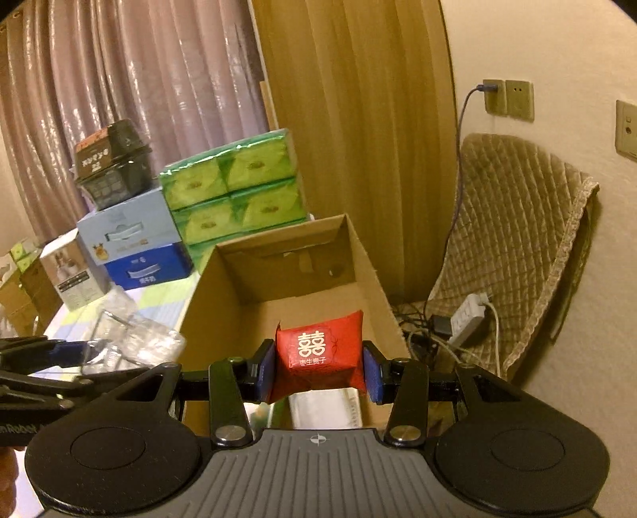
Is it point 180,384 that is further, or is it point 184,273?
point 184,273

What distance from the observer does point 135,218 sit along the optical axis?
54.4 cm

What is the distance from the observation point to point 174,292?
0.59 m

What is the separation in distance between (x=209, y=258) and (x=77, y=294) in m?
0.52

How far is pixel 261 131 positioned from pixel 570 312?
145.0 cm

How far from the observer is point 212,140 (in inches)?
53.51

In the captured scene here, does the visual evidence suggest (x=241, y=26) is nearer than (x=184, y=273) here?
No

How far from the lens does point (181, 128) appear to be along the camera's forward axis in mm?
1301

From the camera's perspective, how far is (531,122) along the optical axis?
43.5 centimetres

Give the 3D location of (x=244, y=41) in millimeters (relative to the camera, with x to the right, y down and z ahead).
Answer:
(-358, -1134, 1082)

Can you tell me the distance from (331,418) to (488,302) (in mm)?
522

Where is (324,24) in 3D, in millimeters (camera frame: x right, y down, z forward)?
(15, -599, 525)

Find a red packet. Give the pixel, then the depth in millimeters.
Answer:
(319, 355), 126 millimeters

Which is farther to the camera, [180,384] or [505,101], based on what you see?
[505,101]

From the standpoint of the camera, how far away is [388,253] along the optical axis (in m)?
0.92

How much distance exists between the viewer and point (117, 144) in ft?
1.52

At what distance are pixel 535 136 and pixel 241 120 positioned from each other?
4.249ft

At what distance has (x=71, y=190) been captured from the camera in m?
1.25
